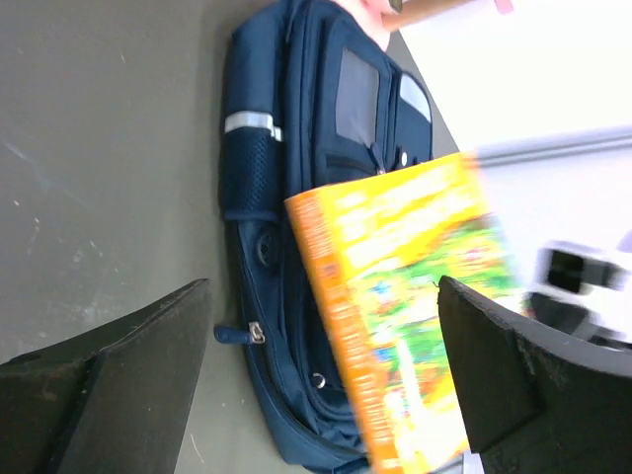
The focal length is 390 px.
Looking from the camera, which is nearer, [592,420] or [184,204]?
[592,420]

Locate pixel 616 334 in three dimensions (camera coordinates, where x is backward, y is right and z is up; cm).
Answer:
(-32.1, 24.9, -8.1)

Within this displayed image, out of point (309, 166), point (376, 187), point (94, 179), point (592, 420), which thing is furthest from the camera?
point (309, 166)

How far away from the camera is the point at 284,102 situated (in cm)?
30.2

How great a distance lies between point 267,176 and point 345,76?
12.6 centimetres

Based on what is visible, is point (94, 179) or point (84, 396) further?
point (94, 179)

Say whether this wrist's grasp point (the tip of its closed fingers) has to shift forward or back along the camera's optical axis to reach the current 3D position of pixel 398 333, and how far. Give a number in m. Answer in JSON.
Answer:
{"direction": "forward", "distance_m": 0.110}

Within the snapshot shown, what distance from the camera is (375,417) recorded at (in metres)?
0.244

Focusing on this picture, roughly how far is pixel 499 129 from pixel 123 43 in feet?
2.904

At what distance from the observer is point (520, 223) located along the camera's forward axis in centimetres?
93.8

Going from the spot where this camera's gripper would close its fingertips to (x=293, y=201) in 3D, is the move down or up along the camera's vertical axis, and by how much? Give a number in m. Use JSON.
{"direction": "up", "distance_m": 0.043}

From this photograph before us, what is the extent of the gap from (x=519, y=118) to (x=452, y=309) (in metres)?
0.896

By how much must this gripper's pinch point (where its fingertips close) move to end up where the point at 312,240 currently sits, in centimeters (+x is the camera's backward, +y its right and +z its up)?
(-10.7, -0.7, 1.7)

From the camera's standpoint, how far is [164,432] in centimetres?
10.5

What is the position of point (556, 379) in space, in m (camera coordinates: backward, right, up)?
(-0.071, 0.044, -0.027)

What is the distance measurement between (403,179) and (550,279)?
211 millimetres

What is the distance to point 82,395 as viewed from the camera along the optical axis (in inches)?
2.77

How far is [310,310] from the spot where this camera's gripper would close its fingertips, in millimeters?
167

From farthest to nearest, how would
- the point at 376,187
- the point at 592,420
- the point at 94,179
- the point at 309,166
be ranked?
the point at 309,166, the point at 376,187, the point at 94,179, the point at 592,420

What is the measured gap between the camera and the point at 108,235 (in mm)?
229

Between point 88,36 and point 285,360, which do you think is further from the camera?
point 285,360

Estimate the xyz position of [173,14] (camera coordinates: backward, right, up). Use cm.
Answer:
(-27.4, -10.6, 16.0)

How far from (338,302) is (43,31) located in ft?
0.745

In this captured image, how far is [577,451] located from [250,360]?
267mm

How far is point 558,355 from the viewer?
7.4 cm

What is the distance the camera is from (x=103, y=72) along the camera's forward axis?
231 mm

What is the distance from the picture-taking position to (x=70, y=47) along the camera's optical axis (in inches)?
8.53
